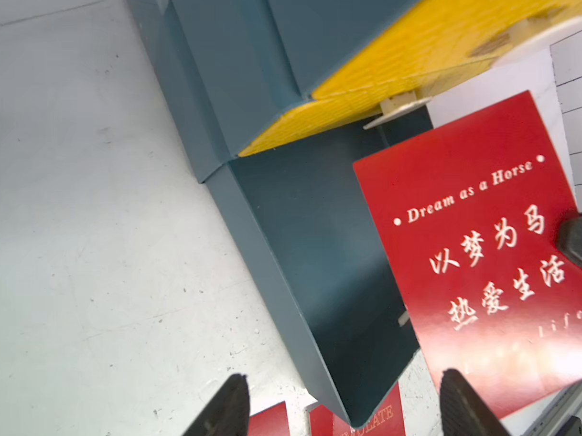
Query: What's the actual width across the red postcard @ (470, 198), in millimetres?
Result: 80 mm.
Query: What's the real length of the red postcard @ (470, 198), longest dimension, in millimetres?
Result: 132 mm.
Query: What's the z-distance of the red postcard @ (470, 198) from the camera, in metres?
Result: 0.155 m.
